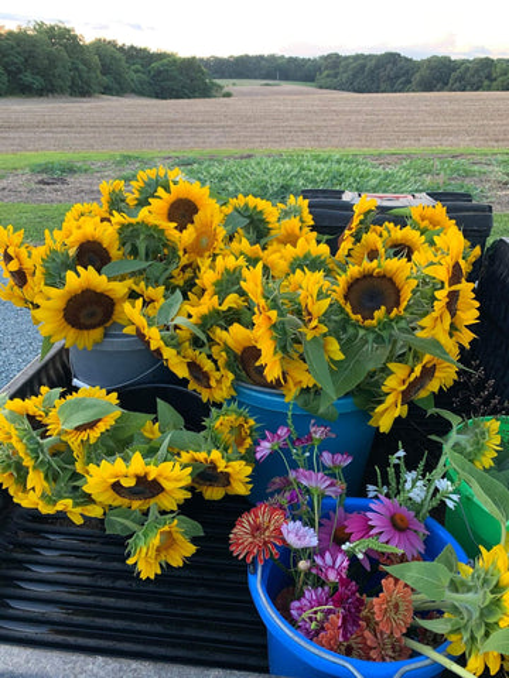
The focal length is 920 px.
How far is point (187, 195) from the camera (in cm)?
185.7
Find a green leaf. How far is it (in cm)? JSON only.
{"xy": [424, 577], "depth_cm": 121.8}
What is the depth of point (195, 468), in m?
1.544
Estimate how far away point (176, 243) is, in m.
1.831
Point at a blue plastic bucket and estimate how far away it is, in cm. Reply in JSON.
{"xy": [301, 420], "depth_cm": 169.3}
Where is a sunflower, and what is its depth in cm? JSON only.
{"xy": [137, 483], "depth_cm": 145.2}
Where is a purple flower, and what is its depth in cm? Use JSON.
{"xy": [348, 606], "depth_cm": 133.8}
